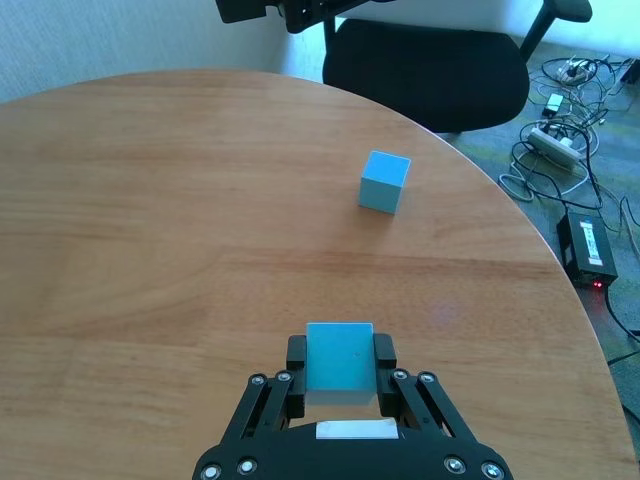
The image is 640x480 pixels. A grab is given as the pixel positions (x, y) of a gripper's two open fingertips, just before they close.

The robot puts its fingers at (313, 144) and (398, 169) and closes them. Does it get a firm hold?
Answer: No

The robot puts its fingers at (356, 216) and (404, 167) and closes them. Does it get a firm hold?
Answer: Yes

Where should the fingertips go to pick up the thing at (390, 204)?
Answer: [[349, 182], [415, 199]]

